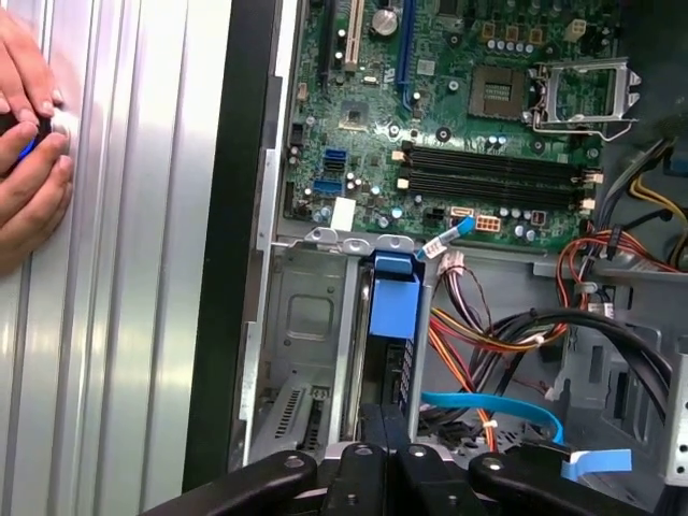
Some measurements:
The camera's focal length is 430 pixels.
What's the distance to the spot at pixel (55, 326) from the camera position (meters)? around 0.359 meters
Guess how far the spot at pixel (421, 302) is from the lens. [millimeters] around 207 millimeters
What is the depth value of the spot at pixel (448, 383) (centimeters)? around 35.1 centimeters
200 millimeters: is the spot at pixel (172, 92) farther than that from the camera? yep
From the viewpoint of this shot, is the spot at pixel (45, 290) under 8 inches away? nope
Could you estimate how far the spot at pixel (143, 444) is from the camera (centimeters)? around 36.2 centimeters
